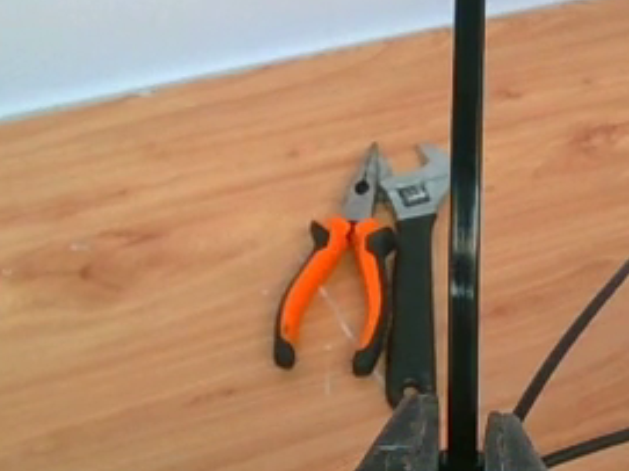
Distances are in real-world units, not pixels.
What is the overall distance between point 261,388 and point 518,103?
27.1 cm

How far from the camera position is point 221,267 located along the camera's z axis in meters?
0.516

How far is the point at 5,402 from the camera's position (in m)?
0.465

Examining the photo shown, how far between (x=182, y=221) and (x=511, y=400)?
8.78 inches

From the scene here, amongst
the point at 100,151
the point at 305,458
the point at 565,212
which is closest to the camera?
the point at 305,458

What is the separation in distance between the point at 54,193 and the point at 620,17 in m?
0.411

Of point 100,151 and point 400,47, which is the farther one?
point 400,47

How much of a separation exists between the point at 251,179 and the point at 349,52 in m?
0.144

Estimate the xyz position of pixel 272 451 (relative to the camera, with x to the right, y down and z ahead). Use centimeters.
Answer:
(-1.9, 10.1, 42.7)

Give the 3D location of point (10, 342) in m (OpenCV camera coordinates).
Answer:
(-0.154, 0.056, 0.492)

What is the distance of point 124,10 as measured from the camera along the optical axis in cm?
62.2

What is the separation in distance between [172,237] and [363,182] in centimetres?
11.3

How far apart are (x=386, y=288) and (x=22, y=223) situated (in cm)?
22.3

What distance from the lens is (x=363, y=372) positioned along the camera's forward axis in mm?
444

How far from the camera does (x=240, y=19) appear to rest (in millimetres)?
645

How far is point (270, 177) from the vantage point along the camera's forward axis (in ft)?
1.856

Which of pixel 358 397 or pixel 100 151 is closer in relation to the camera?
pixel 358 397

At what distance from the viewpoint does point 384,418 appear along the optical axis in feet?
1.419

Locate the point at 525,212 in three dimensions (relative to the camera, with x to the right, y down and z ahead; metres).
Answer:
(0.124, -0.014, 0.523)

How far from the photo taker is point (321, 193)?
0.551 metres

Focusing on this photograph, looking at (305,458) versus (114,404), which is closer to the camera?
(305,458)

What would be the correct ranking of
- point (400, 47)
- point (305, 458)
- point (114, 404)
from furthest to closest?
point (400, 47), point (114, 404), point (305, 458)

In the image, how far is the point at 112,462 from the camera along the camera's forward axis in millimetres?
432
